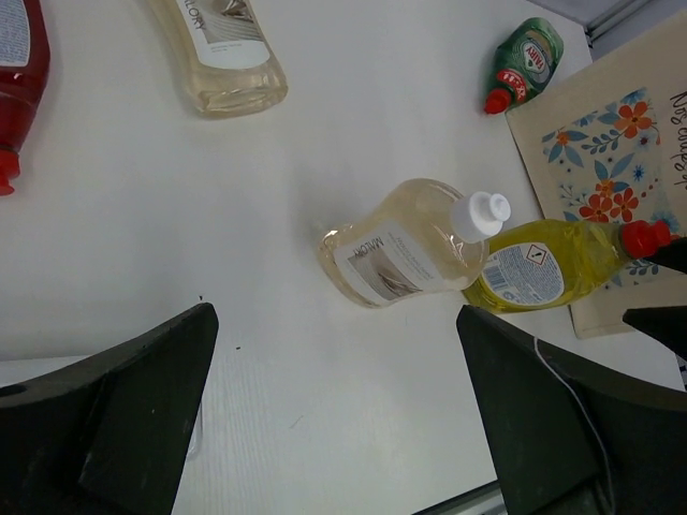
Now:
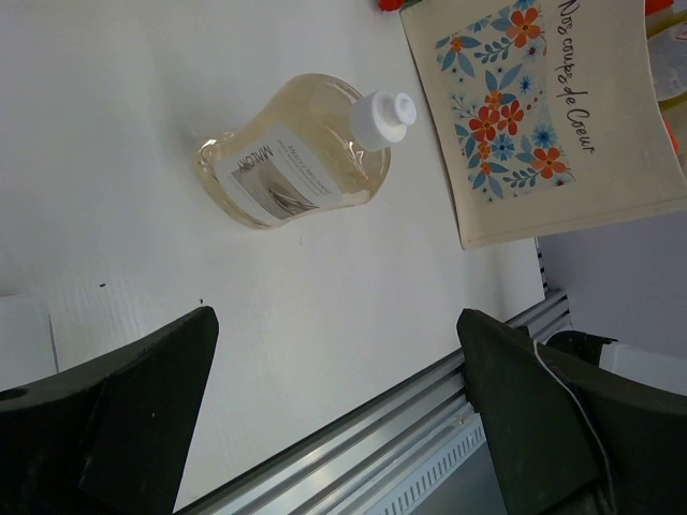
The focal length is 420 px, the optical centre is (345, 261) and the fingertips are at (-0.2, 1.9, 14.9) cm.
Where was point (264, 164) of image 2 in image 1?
[376, 252]
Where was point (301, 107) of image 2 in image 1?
[408, 206]
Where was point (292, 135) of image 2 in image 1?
[400, 229]
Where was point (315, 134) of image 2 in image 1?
[419, 228]
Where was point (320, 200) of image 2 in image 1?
[424, 284]
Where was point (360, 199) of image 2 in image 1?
[460, 284]
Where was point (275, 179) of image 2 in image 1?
[384, 265]
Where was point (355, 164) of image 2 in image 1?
[455, 254]
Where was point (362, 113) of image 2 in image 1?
[460, 211]
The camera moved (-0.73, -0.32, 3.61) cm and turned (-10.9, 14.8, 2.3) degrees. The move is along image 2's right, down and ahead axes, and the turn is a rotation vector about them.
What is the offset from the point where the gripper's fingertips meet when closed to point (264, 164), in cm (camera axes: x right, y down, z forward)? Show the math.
In image 1: (376, 252)
Lens distortion: small
Without the rotation = (376, 252) rotated by (10.9, -14.8, -2.3) degrees = (264, 171)
Shift in y = 171 - 164 = 7 px, too small to triangulate
Depth ≈ 28.1 cm
Right of the camera = (x - centre x) × depth / focal length = (264 - 345) × 28.1 / 420 = -5.4 cm
Down from the camera = (y - centre y) × depth / focal length = (164 - 261) × 28.1 / 420 = -6.5 cm
From the fingertips = (right, down, depth) - fingertips = (-5.4, -6.5, 28.1) - (-0.2, 1.9, 14.9) = (-5.2, -8.4, 13.2) cm
Would closing now pinch that exact spot? no
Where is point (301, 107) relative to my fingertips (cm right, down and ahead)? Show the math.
In image 1: (408, 206)
Lens distortion: small, but the parallax is too slight for a reliable depth
Depth ≈ 24.4 cm
Right of the camera = (x - centre x) × depth / focal length = (301 - 345) × 24.4 / 420 = -2.6 cm
Down from the camera = (y - centre y) × depth / focal length = (107 - 261) × 24.4 / 420 = -8.9 cm
From the fingertips = (right, down, depth) - fingertips = (-2.6, -8.9, 24.4) - (-0.2, 1.9, 14.9) = (-2.4, -10.8, 9.5) cm
Would closing now pinch that exact spot? no
